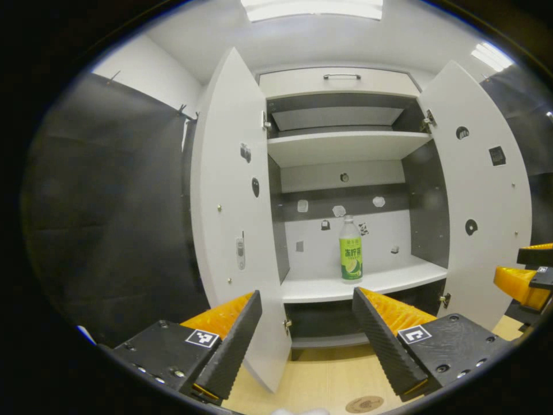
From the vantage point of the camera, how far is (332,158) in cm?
58.4

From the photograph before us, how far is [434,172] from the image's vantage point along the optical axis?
0.363m

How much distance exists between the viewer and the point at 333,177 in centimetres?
62.8

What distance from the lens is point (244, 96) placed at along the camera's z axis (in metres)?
0.278

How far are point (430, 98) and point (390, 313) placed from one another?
547 millimetres

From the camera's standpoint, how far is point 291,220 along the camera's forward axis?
25.54 inches

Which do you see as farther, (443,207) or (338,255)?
(338,255)

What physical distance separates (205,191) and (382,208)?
0.608 m

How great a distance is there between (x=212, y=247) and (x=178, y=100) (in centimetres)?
168.9

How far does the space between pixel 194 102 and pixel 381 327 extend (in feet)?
6.536

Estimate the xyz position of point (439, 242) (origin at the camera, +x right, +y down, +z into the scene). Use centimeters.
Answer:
(44.9, 11.3, 35.7)

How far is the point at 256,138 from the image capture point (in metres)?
0.341

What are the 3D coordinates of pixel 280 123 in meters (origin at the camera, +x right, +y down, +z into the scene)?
(0.005, -0.335, 0.591)

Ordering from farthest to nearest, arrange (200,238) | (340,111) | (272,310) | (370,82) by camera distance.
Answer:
(340,111) > (370,82) > (272,310) > (200,238)

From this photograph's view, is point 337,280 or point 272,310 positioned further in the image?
point 337,280

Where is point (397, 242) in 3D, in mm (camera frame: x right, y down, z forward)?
(444, 149, 564)

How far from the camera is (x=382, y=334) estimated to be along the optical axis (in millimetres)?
64

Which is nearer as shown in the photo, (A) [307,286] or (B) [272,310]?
(B) [272,310]

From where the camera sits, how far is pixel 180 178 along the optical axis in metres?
0.913

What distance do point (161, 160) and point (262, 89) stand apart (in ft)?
2.170

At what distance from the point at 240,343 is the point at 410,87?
0.694 meters

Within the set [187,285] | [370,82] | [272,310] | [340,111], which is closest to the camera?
[272,310]

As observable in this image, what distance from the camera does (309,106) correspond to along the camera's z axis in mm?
474
